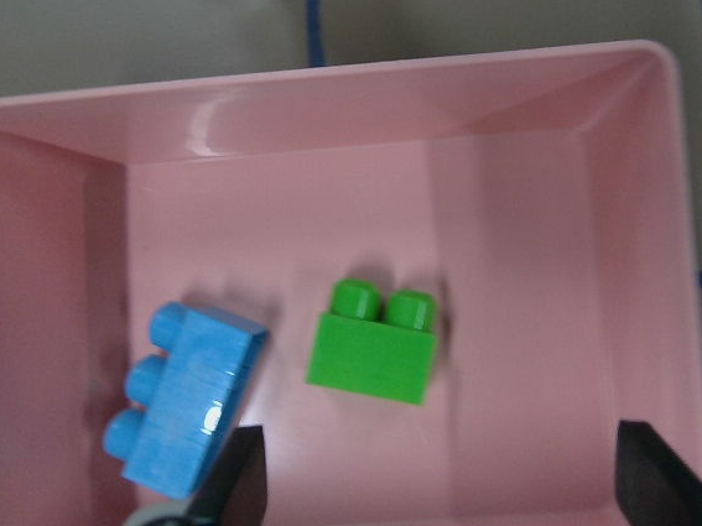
Moving forward 100 millimeters along where it's aimed, does the hand stay short of the green brick at x=372, y=355? Answer yes or no.
yes
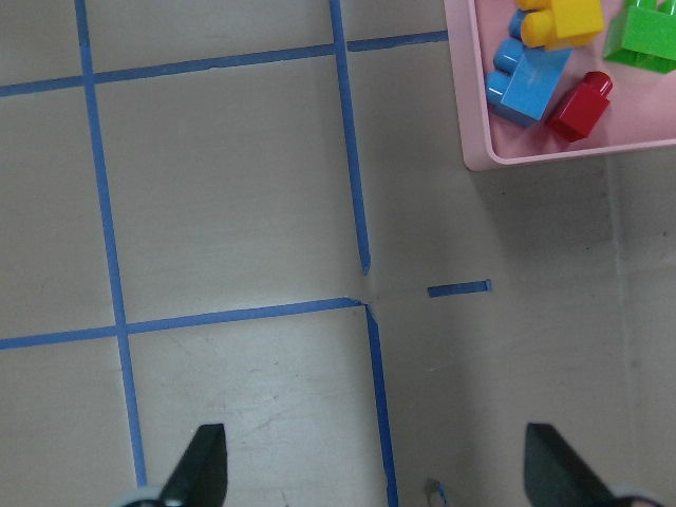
Moving forward 170 millimeters along where it's aimed, does the hand stay short of the green brick at x=641, y=32? Answer yes or no.
yes
